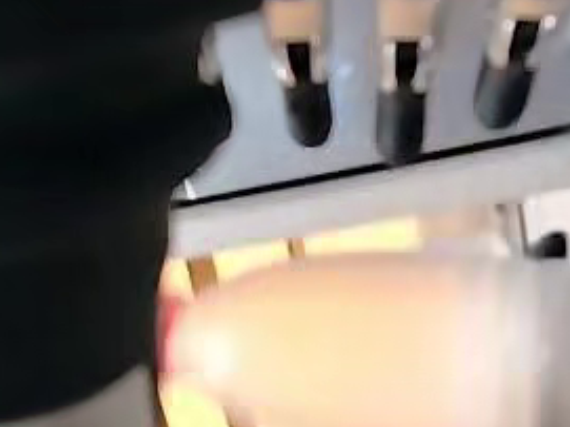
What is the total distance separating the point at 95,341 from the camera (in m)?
0.070

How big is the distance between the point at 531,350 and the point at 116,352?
14.5cm

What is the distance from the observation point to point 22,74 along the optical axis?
0.053 m

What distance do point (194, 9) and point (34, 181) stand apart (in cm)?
2.0

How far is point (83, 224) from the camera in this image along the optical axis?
6.2cm

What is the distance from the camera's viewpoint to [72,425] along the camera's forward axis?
0.239 feet

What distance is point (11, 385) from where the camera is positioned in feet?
0.222

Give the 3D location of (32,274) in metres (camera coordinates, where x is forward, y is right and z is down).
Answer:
(0.063, -0.024, 0.006)

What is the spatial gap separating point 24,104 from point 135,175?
0.040 ft

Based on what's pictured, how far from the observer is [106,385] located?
7.3 cm

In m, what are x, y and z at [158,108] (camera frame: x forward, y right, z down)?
(0.063, -0.011, -0.009)

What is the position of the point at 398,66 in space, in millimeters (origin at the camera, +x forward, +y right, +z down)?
(168, 28, -36)

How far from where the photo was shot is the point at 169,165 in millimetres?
66

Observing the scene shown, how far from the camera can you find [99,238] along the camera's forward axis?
64 mm

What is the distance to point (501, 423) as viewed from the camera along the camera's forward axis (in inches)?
7.30
